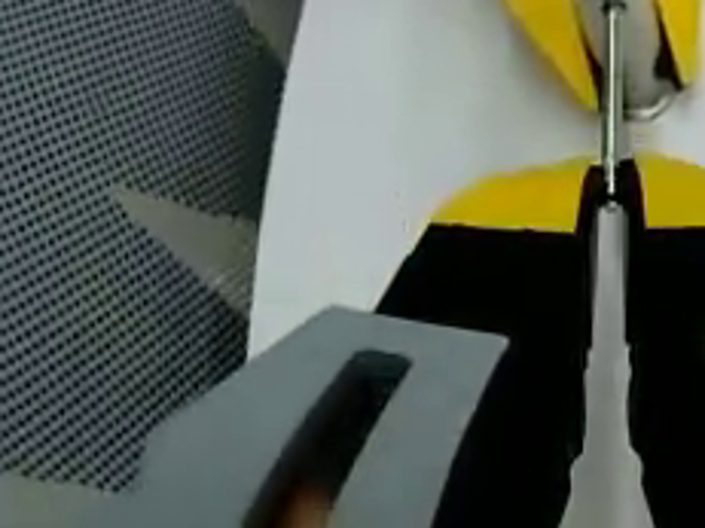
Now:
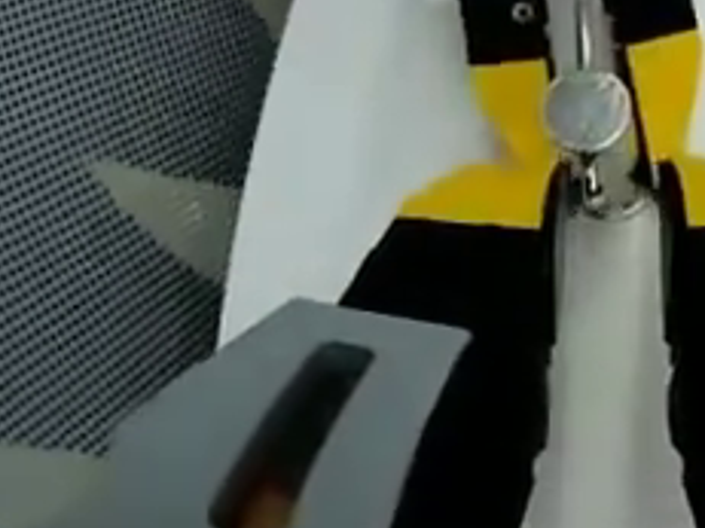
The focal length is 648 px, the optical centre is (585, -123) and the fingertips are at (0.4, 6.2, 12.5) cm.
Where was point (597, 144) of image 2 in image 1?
out of view
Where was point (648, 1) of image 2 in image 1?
out of view
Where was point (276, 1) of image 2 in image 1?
[285, 19]
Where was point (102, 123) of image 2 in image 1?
[116, 145]
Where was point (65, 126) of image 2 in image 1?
[79, 148]
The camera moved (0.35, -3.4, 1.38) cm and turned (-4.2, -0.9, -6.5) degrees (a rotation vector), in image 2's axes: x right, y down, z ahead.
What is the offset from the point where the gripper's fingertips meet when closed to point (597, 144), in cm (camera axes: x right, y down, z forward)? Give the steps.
Match in image 1: out of view, so can't triangulate
Estimated depth: about 12.5 cm
Right of the camera: about 0.2 cm
Down from the camera: about 5.5 cm
Offset = (right, down, depth) - fingertips = (0.2, 5.5, 12.5) - (0.4, 6.2, 12.5) = (-0.2, -0.7, 0.0) cm
Between the fingers? yes
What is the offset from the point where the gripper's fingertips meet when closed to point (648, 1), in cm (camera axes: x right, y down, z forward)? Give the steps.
Match in image 1: out of view, so can't triangulate
Estimated depth: about 16.5 cm
Right of the camera = (x - centre x) * depth / focal length = (648 - 585) * 16.5 / 648 = 1.6 cm
Down from the camera = (y - centre y) * depth / focal length = (1 - (-123)) * 16.5 / 648 = 3.2 cm
Offset = (right, down, depth) - fingertips = (1.6, 3.2, 16.5) - (0.4, 6.2, 12.5) = (1.2, -3.0, 4.0) cm
Between the fingers? no
